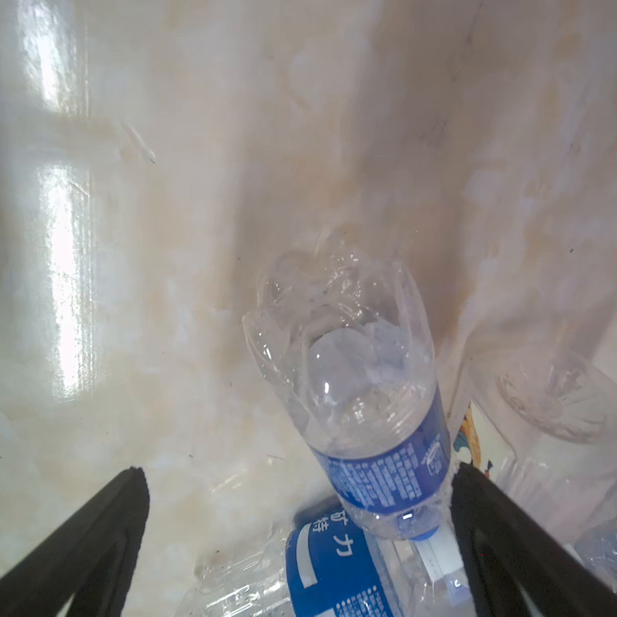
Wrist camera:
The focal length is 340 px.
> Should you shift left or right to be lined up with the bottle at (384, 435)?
right
